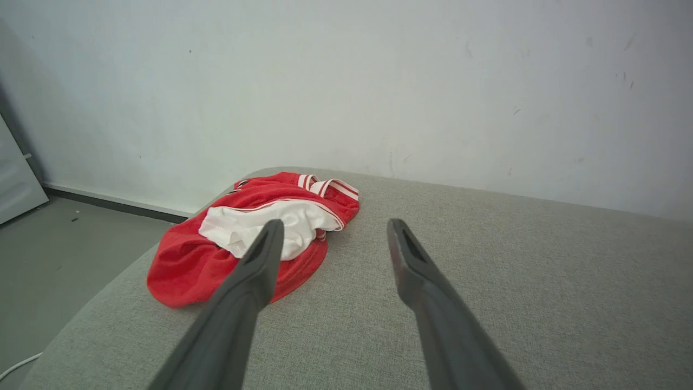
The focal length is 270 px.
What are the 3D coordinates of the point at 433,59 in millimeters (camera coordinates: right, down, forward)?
(177, -258, 533)

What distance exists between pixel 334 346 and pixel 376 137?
1.631ft

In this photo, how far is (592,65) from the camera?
46.5 cm

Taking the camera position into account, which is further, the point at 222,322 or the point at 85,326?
the point at 85,326

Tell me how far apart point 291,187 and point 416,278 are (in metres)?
0.291

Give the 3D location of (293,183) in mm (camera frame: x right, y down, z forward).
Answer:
(-72, -7, 375)

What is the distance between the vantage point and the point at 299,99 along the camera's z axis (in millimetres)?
651

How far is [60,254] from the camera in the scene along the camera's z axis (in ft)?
2.873

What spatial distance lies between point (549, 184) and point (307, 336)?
2.020ft

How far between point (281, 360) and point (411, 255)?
20.0cm

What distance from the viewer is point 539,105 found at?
0.519m

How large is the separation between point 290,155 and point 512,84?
1.765ft

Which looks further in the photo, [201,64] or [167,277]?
[201,64]

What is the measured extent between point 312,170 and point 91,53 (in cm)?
79.0

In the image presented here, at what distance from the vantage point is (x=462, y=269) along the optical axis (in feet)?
0.957

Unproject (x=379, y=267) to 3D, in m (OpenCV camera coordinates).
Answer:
(0.038, 0.087, 0.296)

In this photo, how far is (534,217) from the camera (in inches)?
15.59

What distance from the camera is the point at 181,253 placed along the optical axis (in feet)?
0.890

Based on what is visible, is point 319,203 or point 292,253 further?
point 319,203

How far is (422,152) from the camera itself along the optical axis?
0.631 m

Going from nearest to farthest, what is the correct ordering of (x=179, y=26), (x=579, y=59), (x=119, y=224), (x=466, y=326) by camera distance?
1. (x=466, y=326)
2. (x=579, y=59)
3. (x=179, y=26)
4. (x=119, y=224)

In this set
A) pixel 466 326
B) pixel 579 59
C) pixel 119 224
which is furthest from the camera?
pixel 119 224

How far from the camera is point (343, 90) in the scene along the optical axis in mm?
612
